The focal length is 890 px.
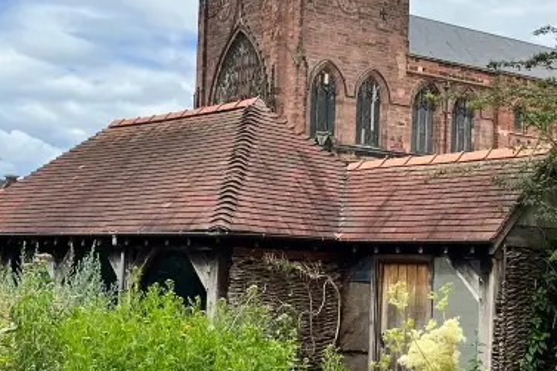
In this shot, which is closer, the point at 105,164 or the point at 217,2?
the point at 105,164

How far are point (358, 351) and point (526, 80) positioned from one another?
502 centimetres

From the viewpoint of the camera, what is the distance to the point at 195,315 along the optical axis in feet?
20.4

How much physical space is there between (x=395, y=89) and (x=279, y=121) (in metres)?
18.5

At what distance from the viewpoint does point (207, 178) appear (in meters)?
13.4

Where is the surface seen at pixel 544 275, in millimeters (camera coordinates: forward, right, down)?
(12026, 3652, 1236)

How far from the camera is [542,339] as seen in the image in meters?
11.9

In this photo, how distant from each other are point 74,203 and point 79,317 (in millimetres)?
9586

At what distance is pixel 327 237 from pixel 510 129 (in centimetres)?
2691

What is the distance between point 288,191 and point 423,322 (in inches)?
113

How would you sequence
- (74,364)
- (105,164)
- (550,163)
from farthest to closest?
(105,164) > (550,163) > (74,364)

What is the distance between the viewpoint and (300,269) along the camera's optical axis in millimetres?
12654

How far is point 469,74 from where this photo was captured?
3565 centimetres

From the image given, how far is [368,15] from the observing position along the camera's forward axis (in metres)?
32.7

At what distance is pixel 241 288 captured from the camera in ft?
39.9

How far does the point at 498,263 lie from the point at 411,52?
24.1 meters

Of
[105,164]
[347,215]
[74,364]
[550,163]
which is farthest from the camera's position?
[105,164]

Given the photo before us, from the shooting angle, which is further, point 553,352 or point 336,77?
point 336,77

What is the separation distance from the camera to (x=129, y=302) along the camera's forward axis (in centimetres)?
656

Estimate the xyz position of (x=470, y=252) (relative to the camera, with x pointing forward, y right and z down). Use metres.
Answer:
(11.85, 2.58, 0.89)

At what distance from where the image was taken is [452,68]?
3500 centimetres

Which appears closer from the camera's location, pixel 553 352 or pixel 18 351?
pixel 18 351

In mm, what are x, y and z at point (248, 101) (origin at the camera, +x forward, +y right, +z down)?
(15086, -479, -1407)
